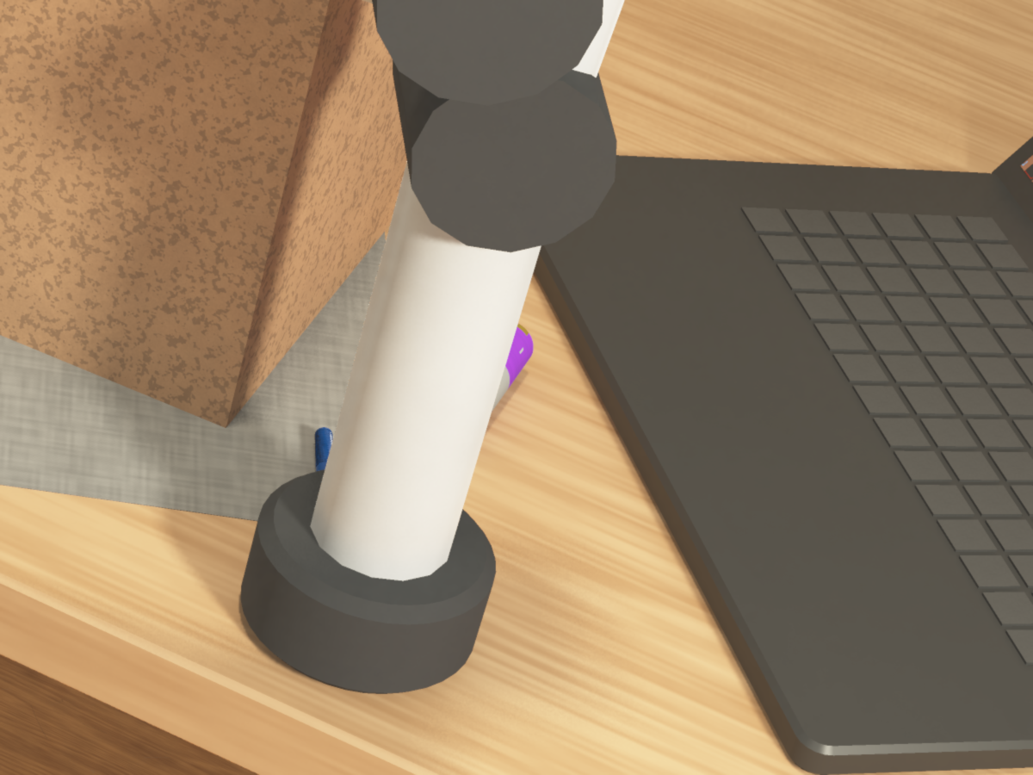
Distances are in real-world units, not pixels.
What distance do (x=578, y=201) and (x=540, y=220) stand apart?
0.012m

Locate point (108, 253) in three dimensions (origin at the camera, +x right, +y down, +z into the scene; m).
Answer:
(-0.132, -0.043, 1.028)

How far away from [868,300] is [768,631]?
0.712 feet

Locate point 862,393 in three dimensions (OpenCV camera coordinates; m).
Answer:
(0.123, 0.002, 1.137)

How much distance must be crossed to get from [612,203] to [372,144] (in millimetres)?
141

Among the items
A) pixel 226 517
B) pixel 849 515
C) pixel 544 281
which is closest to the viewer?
pixel 226 517

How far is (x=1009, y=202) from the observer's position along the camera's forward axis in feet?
4.206

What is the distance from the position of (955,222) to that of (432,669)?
39.2 cm

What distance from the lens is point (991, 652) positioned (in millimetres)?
1030

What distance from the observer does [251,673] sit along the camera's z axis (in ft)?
3.117

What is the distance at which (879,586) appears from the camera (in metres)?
1.044

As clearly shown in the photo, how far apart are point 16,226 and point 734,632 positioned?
0.875 ft

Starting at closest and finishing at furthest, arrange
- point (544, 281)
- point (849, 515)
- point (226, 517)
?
point (226, 517) → point (849, 515) → point (544, 281)

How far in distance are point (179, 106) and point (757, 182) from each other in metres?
0.322

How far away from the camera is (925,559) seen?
1.064 m

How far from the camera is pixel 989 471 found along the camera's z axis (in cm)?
111.5

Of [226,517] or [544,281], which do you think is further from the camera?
[544,281]

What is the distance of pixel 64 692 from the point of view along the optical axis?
1.992m

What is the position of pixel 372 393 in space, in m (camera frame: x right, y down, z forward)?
(-0.041, 0.002, 0.916)

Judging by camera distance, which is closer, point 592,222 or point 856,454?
point 856,454

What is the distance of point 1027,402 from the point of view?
115.9 centimetres

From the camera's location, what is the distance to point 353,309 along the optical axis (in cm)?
112.3
